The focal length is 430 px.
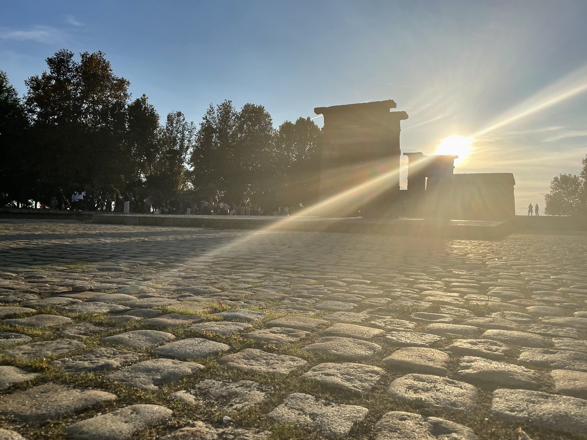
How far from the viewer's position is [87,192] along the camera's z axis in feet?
104

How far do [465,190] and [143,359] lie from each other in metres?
33.0

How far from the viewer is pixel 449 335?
2.71 metres

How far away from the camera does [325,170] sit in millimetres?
24234

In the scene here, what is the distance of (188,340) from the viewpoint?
243 cm

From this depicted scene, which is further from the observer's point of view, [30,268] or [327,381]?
[30,268]

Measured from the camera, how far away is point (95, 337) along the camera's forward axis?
2443mm

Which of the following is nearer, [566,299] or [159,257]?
[566,299]

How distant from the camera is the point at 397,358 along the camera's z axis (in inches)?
87.0

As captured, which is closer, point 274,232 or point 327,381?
point 327,381

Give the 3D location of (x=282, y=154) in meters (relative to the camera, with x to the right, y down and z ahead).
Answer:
(-1.33, -7.79, 50.94)

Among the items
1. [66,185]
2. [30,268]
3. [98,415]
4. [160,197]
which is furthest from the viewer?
[160,197]

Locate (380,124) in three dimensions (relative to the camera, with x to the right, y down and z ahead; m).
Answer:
(4.61, -5.04, 22.66)

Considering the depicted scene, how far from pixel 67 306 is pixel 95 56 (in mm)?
32670

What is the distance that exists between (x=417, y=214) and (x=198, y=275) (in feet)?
98.7

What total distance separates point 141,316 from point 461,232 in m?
11.9

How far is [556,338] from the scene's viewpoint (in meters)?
2.71

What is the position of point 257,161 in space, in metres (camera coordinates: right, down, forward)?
(-4.03, -6.50, 47.25)

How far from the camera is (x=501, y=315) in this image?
3.33 metres

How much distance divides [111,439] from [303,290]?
9.87 ft

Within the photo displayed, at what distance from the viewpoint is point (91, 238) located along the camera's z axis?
9.95m

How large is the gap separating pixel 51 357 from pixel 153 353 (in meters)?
0.46

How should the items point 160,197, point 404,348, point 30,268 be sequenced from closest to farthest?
point 404,348 → point 30,268 → point 160,197
